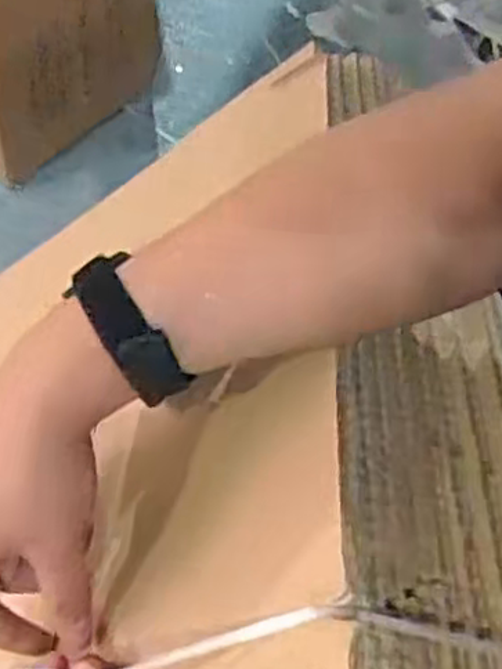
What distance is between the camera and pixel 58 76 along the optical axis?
907 millimetres

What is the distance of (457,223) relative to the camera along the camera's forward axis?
36.4 centimetres

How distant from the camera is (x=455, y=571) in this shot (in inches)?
15.86

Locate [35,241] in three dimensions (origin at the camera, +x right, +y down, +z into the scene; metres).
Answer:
(-0.241, -0.104, 0.979)

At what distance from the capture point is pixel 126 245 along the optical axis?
611mm

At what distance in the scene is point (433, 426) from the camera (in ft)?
1.44

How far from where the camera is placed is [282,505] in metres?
0.40

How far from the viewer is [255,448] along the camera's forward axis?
0.43 meters

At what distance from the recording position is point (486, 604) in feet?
1.31

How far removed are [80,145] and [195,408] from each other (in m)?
0.59

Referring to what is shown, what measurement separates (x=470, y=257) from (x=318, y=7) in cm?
91.7

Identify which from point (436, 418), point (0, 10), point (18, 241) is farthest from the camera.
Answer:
point (18, 241)

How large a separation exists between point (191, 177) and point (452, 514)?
277 mm

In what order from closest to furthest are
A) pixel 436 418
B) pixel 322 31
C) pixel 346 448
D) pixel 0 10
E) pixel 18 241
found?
pixel 346 448 < pixel 436 418 < pixel 0 10 < pixel 18 241 < pixel 322 31

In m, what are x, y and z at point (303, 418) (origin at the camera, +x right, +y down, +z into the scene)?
(0.024, 0.037, 0.410)

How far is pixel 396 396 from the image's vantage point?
0.44m

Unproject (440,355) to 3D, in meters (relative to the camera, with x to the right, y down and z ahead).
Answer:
(0.096, 0.010, 0.460)

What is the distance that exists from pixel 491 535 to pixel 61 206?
2.279 feet

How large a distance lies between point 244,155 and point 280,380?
0.589 ft

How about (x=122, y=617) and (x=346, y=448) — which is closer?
(x=346, y=448)

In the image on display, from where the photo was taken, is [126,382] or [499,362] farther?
[499,362]

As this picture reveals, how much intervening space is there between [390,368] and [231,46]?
0.78m

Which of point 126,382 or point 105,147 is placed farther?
point 105,147
